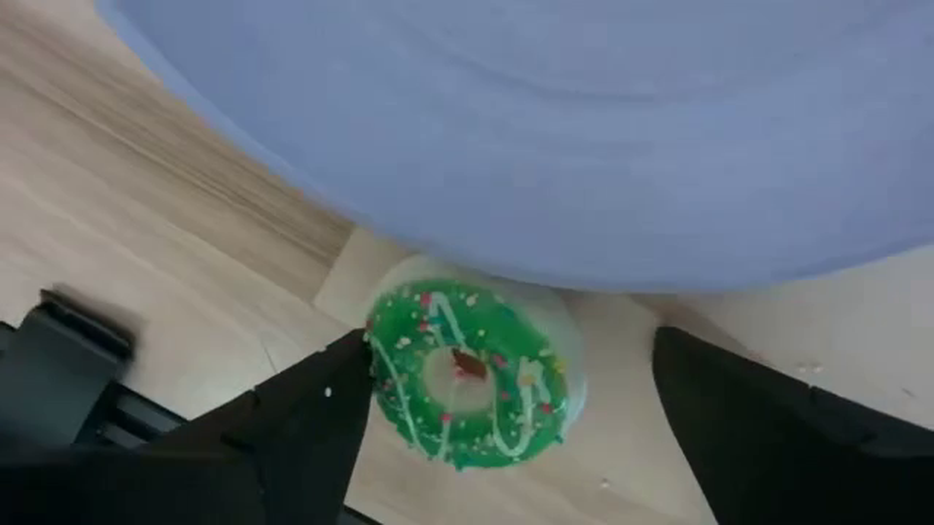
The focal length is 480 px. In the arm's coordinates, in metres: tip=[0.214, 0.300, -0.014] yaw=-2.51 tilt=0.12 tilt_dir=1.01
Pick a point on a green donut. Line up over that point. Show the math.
Green donut: pixel (466, 375)
Spot straight below the gripper: (513, 346)
Error right in the image ≈ -0.009 m
Error up in the image ≈ 0.001 m
Image right, in the arm's axes = (cos(yaw), sin(yaw)) = (cos(-2.51), sin(-2.51)) = (-0.807, -0.590)
Image up, in the arm's axes = (-sin(yaw), cos(yaw)) = (0.590, -0.807)
Move = error right * image right + error up * image up = -0.009 * (-0.807, -0.590) + 0.001 * (0.590, -0.807) = (0.008, 0.005) m
Goal = tip + move = (0.214, 0.300) + (0.008, 0.005) = (0.222, 0.305) m
Distance to move = sqrt(0.008^2 + 0.005^2) = 0.009 m
Lined up before moving (within 0.02 m)? 0.009 < 0.02, so yes
